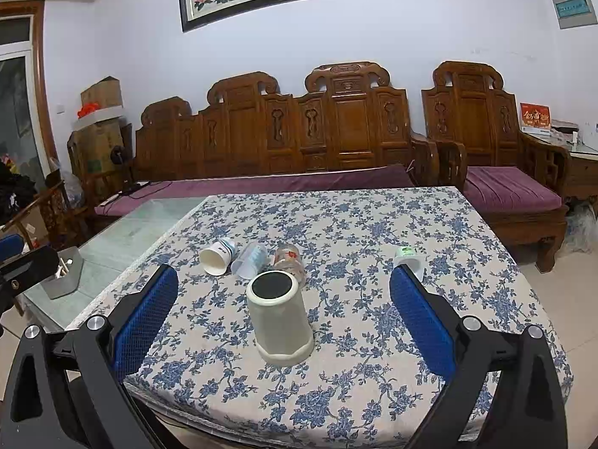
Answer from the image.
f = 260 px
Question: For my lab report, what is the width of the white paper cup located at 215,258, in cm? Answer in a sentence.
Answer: The real-world width of the white paper cup located at 215,258 is close to 6.5 centimetres.

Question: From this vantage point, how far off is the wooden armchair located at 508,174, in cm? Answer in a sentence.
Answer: The distance between the lens and the wooden armchair located at 508,174 is 104.6 centimetres.

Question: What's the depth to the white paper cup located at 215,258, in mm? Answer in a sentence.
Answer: Along the camera's viewing axis, the white paper cup located at 215,258 is 567 millimetres out.

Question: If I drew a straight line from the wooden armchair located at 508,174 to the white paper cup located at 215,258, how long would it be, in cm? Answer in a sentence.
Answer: The direct distance between the wooden armchair located at 508,174 and the white paper cup located at 215,258 works out to 149.7 centimetres.

